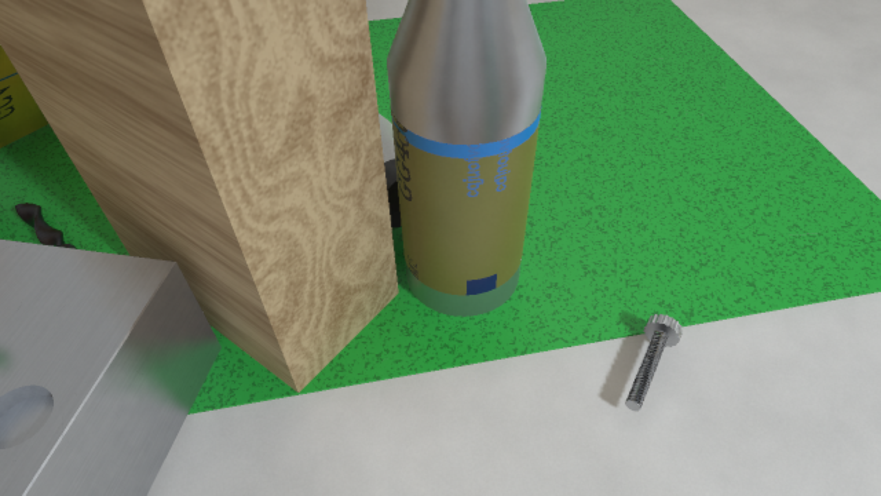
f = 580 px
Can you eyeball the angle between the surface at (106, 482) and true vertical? 0 deg
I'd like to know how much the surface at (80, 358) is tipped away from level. 0 deg
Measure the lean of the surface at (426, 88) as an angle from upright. 23 deg
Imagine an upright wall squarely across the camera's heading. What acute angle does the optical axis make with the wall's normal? 47 deg
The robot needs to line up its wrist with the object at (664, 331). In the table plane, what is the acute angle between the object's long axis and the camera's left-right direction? 59 deg
